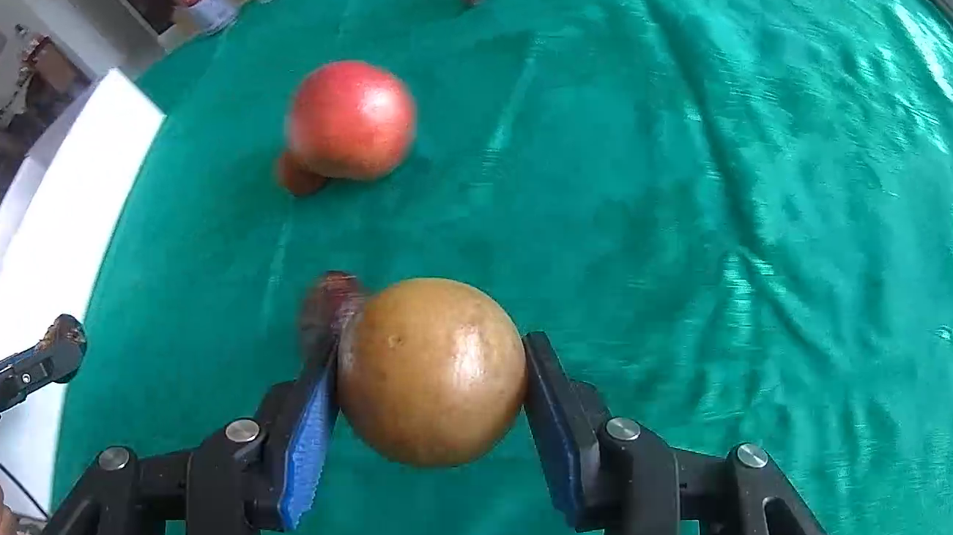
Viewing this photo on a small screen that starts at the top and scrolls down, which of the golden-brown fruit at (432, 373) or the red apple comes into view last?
The golden-brown fruit
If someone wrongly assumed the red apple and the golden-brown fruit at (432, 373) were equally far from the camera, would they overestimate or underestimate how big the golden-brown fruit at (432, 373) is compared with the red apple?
Overestimate
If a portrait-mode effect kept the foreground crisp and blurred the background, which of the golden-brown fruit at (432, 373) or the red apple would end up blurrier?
The red apple
